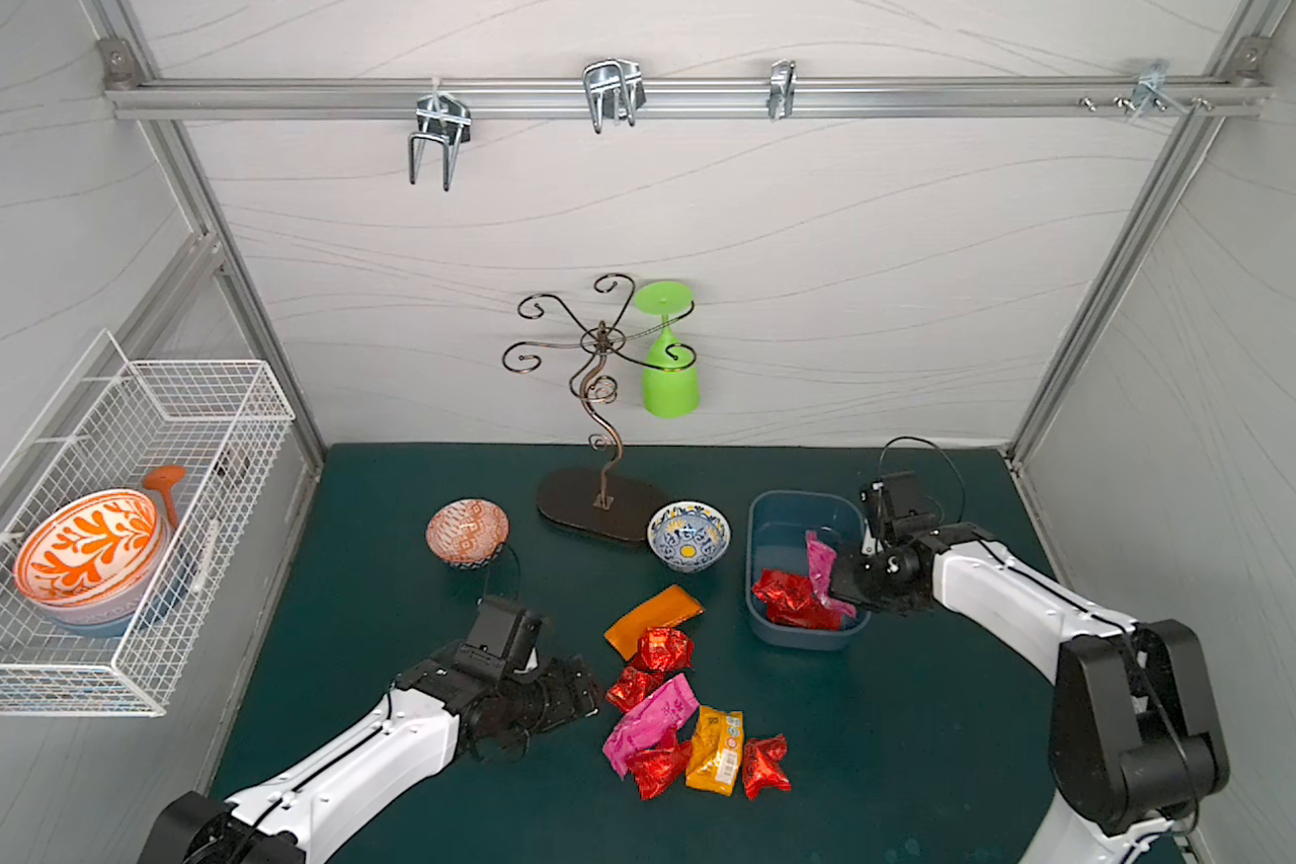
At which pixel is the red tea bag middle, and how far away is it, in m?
(633, 683), 0.941 m
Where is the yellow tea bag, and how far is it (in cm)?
(716, 749), 87.9 cm
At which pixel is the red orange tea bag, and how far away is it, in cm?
(662, 647), 96.8 cm
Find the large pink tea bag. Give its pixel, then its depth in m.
(668, 708), 0.907 m
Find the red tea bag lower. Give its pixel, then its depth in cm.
(660, 767), 86.7 cm
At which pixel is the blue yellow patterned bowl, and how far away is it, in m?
(687, 535), 1.120 m
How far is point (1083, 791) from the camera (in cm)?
51.8
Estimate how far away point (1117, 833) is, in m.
0.508
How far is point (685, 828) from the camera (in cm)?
86.9
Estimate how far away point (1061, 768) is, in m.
0.532
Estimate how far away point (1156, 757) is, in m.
0.500
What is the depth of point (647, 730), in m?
0.889
